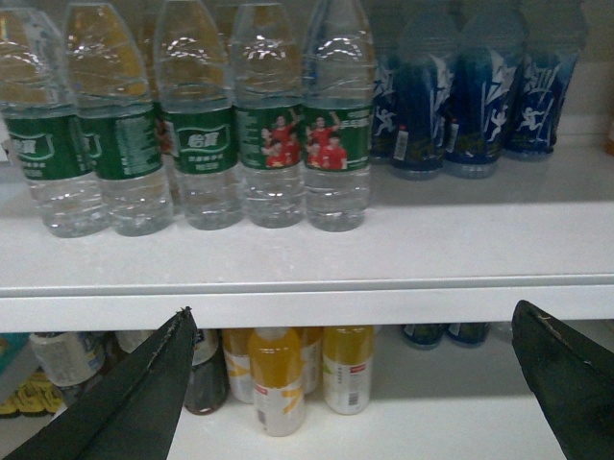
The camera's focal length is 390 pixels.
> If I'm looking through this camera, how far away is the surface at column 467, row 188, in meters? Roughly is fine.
0.46 meters
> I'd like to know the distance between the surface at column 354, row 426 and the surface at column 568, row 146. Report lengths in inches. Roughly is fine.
20 inches
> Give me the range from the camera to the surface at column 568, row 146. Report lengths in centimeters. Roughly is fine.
57 centimeters
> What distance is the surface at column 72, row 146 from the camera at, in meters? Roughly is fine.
0.34 meters
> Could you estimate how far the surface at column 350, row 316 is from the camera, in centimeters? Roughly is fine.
30 centimeters
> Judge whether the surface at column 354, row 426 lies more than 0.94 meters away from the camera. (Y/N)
N
